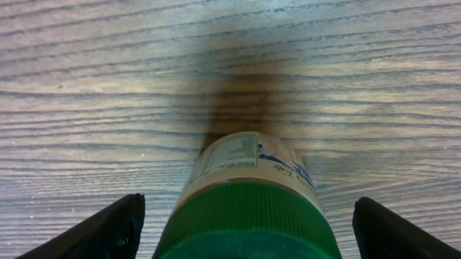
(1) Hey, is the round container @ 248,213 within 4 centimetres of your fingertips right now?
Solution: Yes.
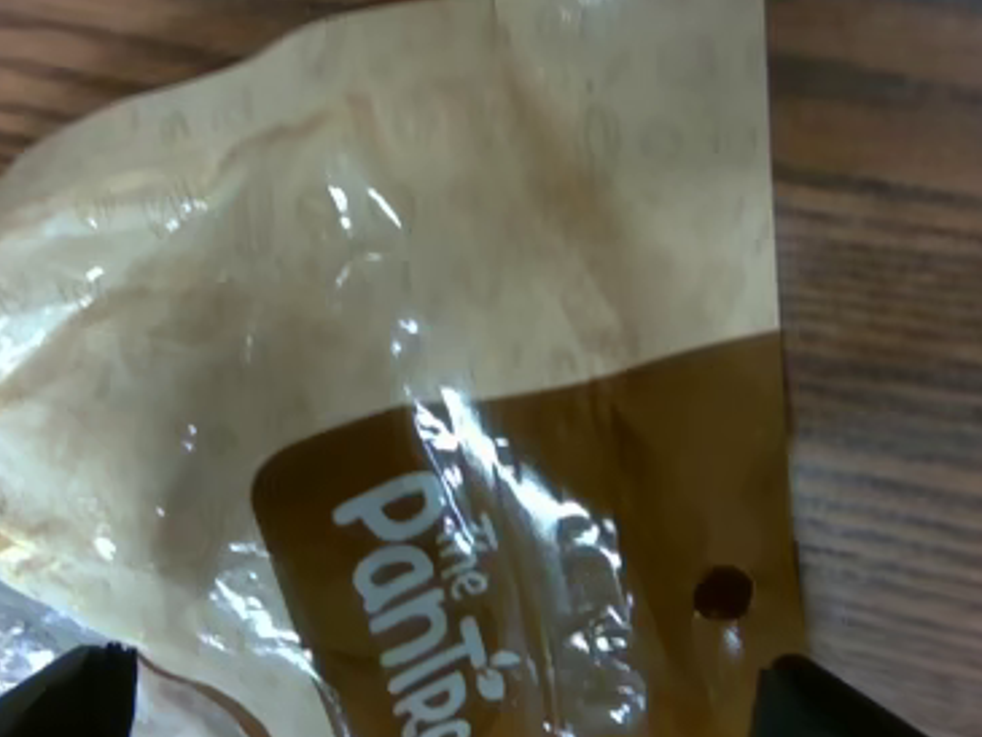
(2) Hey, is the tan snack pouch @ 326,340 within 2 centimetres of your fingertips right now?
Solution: No.
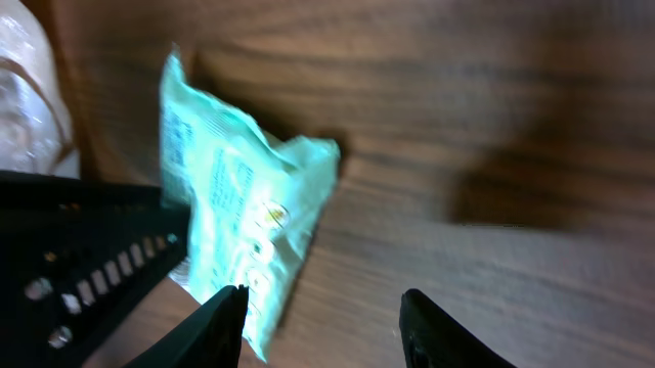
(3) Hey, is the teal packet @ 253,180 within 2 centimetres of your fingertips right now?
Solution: No.
